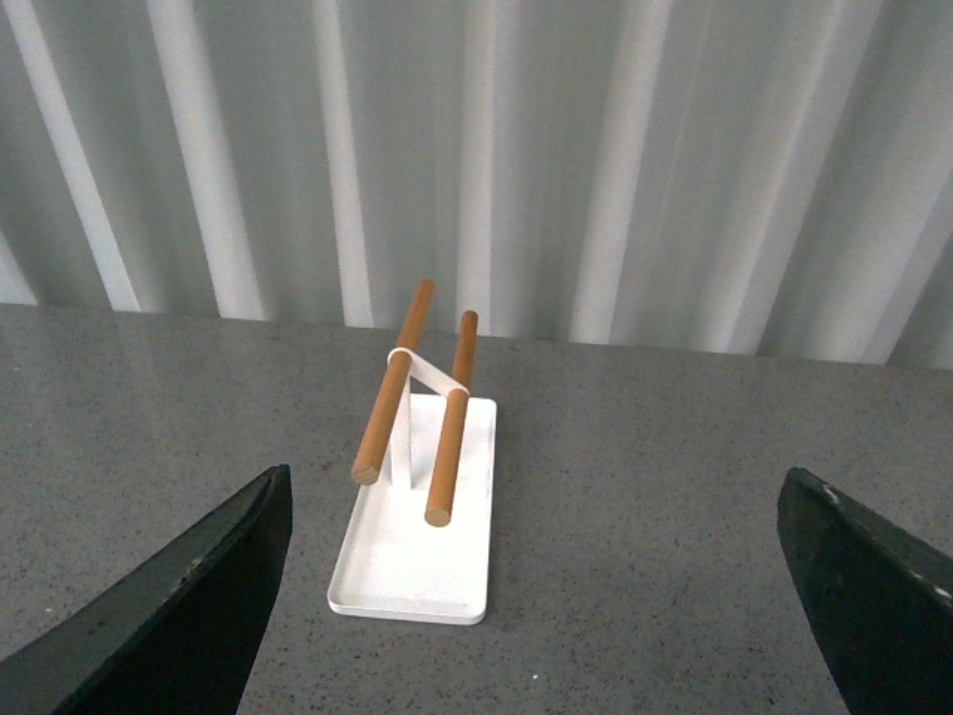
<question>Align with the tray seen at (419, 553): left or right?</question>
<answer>Left, no doubt.</answer>
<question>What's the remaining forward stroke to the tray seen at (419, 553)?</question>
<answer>Looks like 22.9 centimetres.</answer>
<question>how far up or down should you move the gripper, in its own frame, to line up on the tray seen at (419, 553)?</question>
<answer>Move 26.5 centimetres down.</answer>
